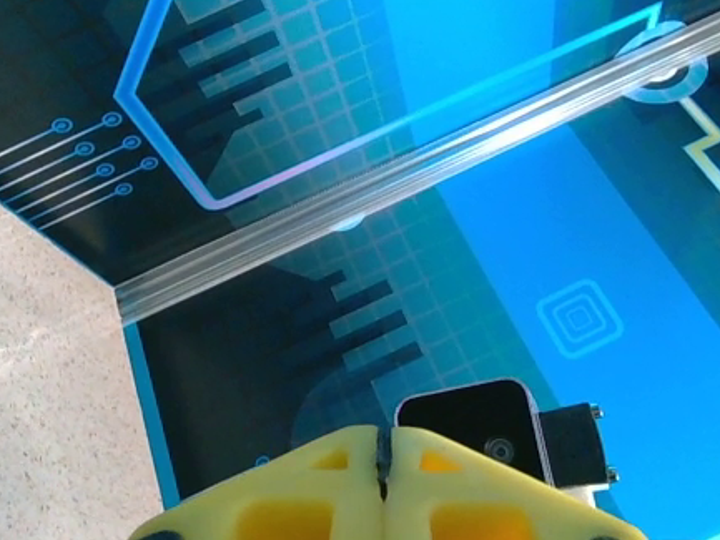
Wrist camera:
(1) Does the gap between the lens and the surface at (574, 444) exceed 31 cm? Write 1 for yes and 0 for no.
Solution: 0
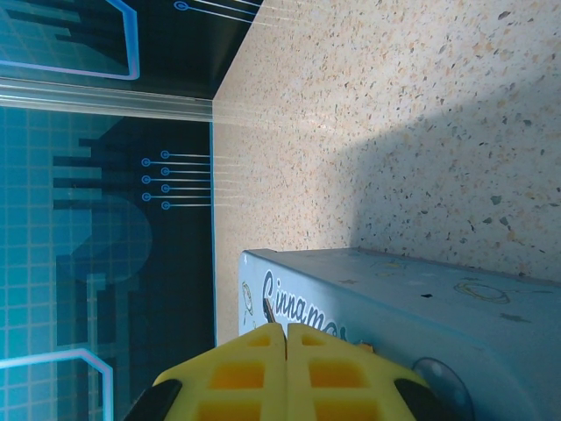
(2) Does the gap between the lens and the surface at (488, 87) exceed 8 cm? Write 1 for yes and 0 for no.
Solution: 1
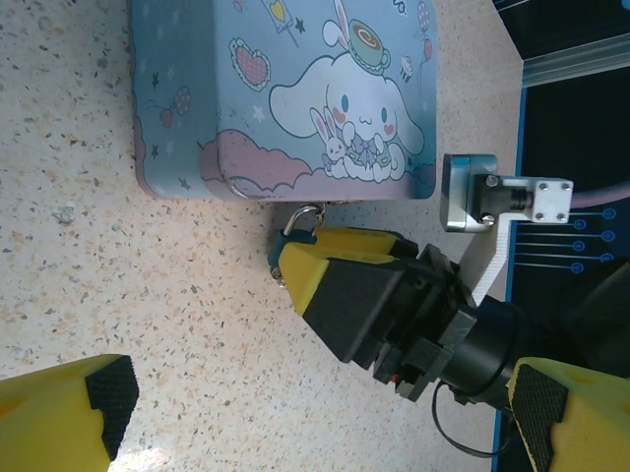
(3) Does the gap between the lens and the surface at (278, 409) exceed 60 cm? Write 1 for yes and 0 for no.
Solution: 0
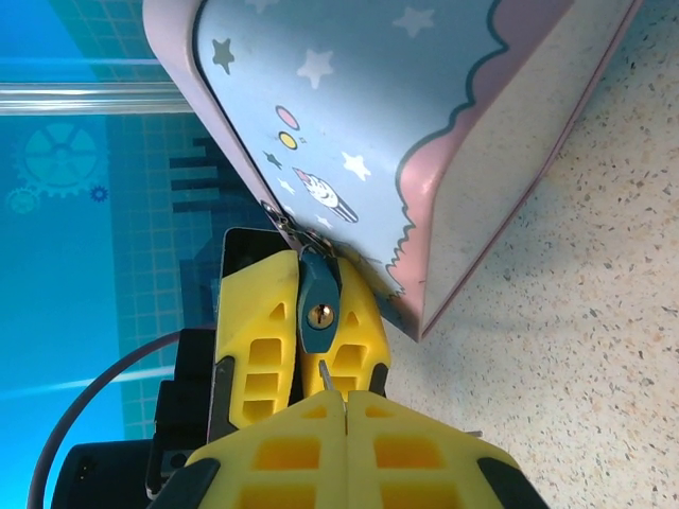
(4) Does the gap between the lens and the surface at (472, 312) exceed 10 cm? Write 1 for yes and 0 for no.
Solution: 1
